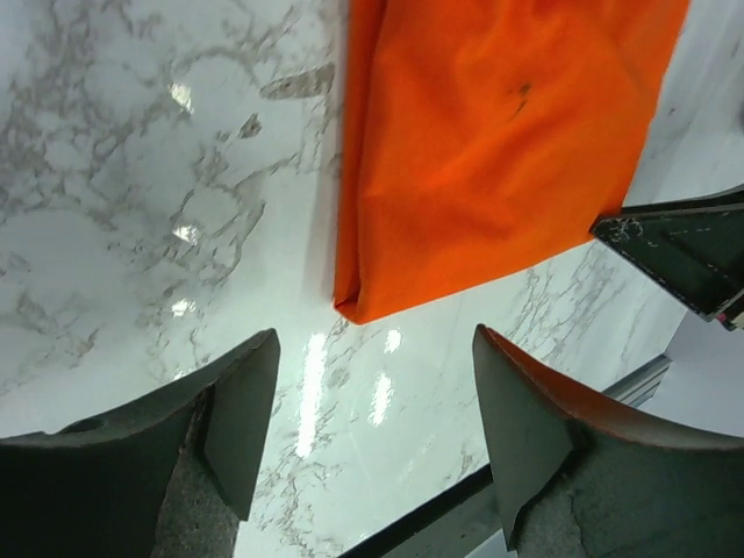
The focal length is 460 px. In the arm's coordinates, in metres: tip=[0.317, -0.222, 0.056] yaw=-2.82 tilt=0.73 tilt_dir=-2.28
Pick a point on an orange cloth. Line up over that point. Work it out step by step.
Orange cloth: at (496, 116)
Spot straight below the gripper: (304, 282)
Gap right in the picture ≈ 0.072 m
Gap up in the picture ≈ 0.058 m
Picture right, in the arm's axes = (cos(yaw), sin(yaw)) = (cos(-2.82), sin(-2.82)) = (-0.949, -0.316)
Picture up, in the arm's axes = (-sin(yaw), cos(yaw)) = (0.316, -0.949)
Move = gap right × picture right + gap up × picture up = 0.072 × (-0.949, -0.316) + 0.058 × (0.316, -0.949) = (-0.050, -0.078) m
New position = tip + move = (0.317, -0.222) + (-0.050, -0.078) = (0.267, -0.300) m
Distance to move = √((-0.050)² + (-0.078)²) = 0.093 m
Lined up before moving (within 0.02 m)? 0.093 ≥ 0.02, so no
